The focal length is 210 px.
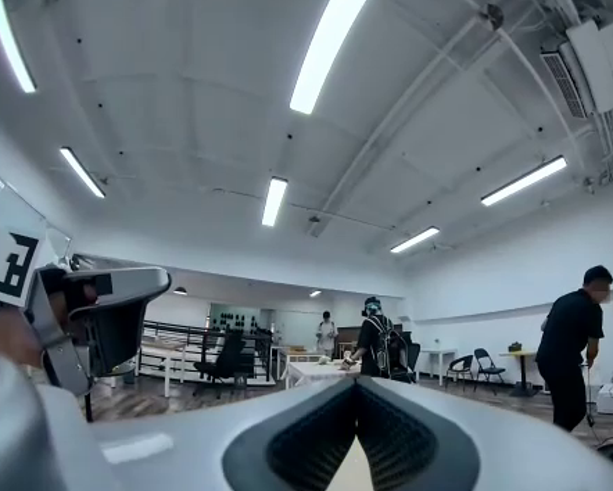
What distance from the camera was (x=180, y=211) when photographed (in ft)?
14.395

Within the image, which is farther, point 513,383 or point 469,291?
point 469,291

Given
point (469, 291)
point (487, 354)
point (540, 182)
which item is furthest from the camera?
point (469, 291)

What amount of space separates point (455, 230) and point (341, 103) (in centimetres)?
368.9

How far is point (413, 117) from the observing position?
2075 mm

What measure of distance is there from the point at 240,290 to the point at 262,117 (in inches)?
211.51

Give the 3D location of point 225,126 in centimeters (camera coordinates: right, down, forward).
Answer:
(-121.6, -170.5, 288.7)

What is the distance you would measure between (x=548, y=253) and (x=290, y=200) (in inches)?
197.71

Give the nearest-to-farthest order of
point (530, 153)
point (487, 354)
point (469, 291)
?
point (530, 153), point (487, 354), point (469, 291)

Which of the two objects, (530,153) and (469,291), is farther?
(469,291)

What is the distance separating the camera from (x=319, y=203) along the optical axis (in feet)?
14.100

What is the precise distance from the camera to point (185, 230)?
4.303 m

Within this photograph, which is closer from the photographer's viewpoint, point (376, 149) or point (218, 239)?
point (376, 149)

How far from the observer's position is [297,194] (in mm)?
4149

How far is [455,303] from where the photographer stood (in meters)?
3.932

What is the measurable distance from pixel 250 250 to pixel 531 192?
5.643m

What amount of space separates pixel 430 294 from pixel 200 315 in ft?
23.716

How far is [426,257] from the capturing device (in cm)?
508.3

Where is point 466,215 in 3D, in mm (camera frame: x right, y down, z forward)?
(3201, -710, 3454)

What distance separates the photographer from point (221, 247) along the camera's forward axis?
444.1 centimetres

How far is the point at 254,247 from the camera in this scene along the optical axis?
467.3cm

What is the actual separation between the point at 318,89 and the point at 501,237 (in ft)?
13.882

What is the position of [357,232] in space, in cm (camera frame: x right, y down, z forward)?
(120.3, -33.3, 492.7)
